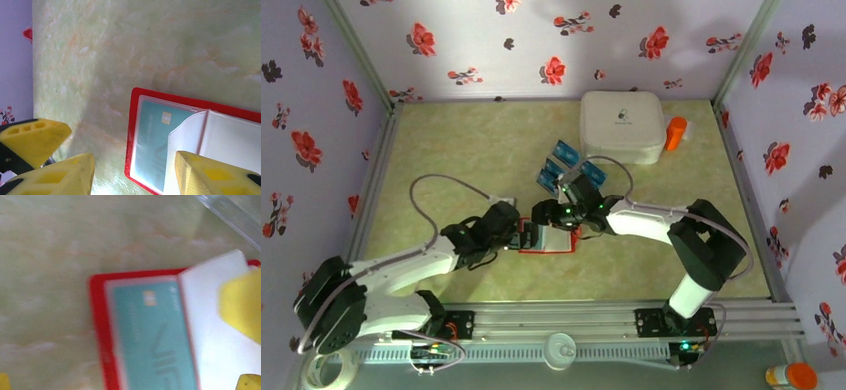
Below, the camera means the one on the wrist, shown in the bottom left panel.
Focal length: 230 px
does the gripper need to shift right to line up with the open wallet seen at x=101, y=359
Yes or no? no
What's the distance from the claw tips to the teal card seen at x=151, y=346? about 7.0 centimeters
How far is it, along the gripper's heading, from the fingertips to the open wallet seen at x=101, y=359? about 4.5 centimeters
